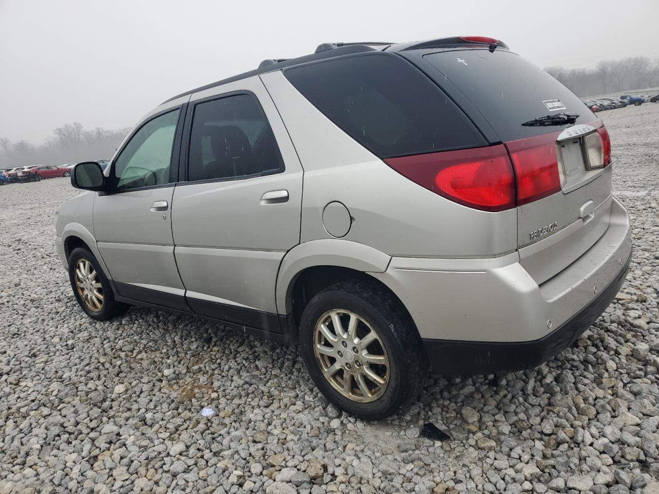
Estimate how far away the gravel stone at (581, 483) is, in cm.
199.2
